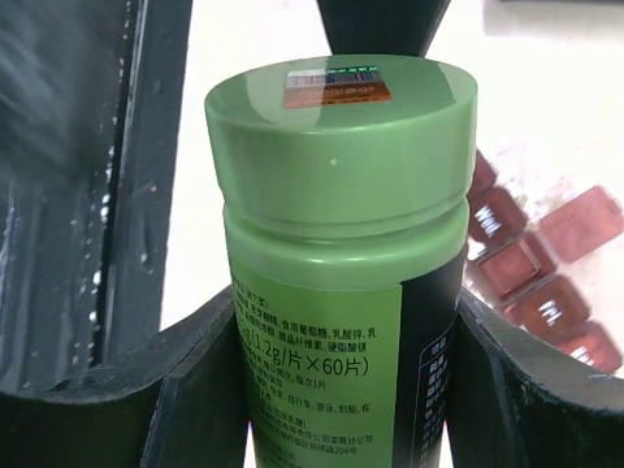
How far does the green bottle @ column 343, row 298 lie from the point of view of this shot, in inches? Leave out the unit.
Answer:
3.4
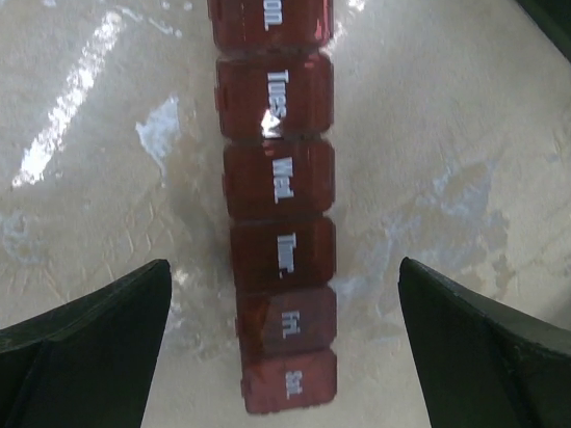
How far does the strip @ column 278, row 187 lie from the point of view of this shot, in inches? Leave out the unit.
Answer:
5.7
